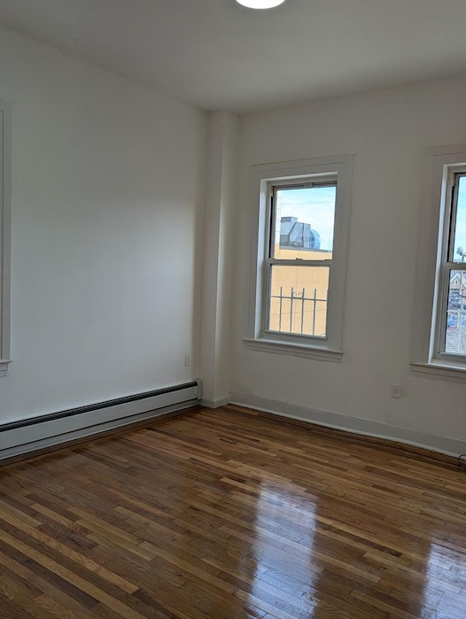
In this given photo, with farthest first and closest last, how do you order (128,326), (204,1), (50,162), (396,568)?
(128,326), (50,162), (204,1), (396,568)

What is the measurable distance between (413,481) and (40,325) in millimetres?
2717

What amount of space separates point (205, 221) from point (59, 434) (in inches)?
91.9

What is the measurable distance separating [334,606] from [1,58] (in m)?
3.52

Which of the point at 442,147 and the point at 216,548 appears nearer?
the point at 216,548

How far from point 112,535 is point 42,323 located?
1.62 m

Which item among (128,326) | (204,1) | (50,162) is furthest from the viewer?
(128,326)

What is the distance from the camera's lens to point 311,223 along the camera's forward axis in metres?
4.58

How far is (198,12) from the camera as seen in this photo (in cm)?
288

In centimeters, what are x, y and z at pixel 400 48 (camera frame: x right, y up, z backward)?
(107, 166, -327)

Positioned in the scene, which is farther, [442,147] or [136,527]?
[442,147]

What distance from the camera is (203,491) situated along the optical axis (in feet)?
9.93

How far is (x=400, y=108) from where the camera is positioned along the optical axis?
3974mm

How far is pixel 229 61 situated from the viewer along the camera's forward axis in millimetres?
3543

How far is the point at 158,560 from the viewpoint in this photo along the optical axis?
7.56 ft

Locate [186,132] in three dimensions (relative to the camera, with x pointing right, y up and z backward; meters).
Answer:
(-0.42, 1.59, -4.57)

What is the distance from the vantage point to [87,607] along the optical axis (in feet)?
6.43

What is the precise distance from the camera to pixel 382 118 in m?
4.06

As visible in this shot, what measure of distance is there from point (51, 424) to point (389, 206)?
3.04 m

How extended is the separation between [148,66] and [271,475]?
3006 mm

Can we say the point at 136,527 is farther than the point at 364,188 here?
No

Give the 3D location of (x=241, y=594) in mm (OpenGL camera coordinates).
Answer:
(34, -1177, -2089)

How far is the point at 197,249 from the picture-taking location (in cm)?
479
